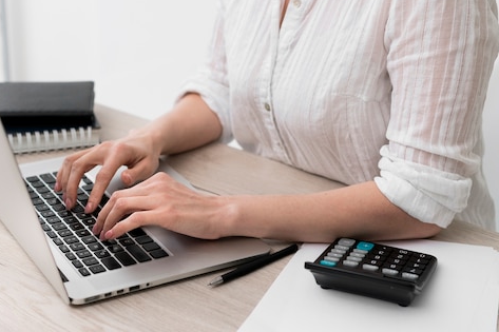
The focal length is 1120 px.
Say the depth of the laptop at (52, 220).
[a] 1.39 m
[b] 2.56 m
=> [a] 1.39 m
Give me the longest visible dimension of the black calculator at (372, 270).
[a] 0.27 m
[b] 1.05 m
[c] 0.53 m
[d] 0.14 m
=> [d] 0.14 m
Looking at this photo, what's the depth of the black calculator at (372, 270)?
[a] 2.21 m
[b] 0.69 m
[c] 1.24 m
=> [c] 1.24 m
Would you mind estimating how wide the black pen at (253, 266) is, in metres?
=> 0.01 m
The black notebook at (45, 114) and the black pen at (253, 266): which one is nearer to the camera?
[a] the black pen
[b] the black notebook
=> [a] the black pen
